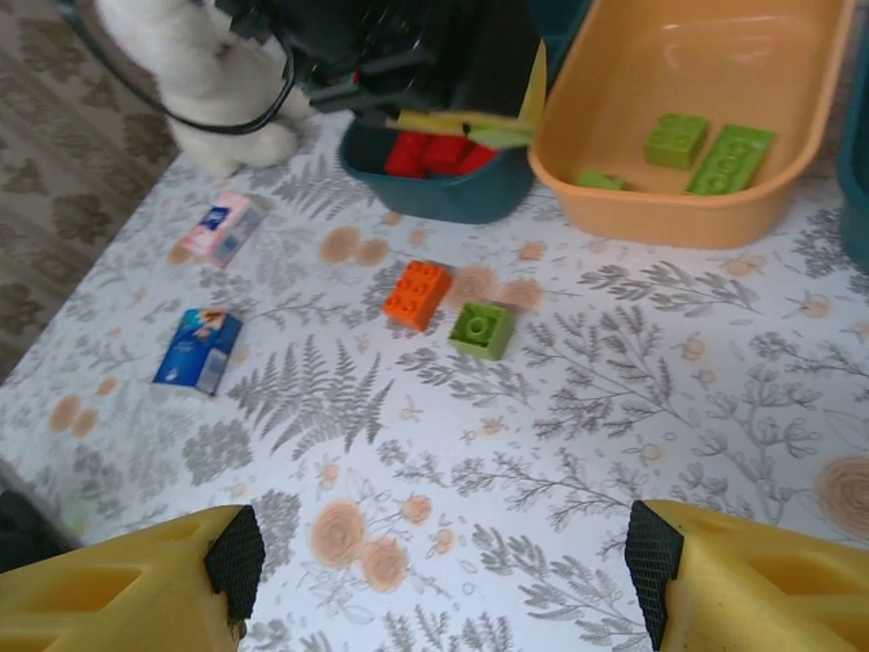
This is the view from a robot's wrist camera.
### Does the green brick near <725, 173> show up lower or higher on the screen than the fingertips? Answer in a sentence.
In the picture, the green brick near <725, 173> appears higher than the fingertips.

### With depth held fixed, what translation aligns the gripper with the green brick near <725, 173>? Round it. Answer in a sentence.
Centering the claw on the green brick near <725, 173> means moving it 19cm right and 2cm up.

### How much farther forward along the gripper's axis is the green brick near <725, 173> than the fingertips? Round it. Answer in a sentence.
The approach depth from the fingertips to the green brick near <725, 173> is about 28cm.

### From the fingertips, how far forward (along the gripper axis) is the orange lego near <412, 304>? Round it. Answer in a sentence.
The axial distance from the jaws to the orange lego near <412, 304> is 29cm.

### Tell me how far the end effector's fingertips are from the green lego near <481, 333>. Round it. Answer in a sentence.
The distance from the fingertips to the green lego near <481, 333> is 26cm.

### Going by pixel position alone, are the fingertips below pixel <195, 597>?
No.

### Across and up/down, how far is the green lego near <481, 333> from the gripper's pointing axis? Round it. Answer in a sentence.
To center the green lego near <481, 333> on the tool axis, the gripper moves 3cm right and 8cm down.

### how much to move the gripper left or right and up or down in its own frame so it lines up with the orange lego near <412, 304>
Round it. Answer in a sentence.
To line the gripper up with the orange lego near <412, 304> in its own frame, it should move 2cm left and 8cm down.

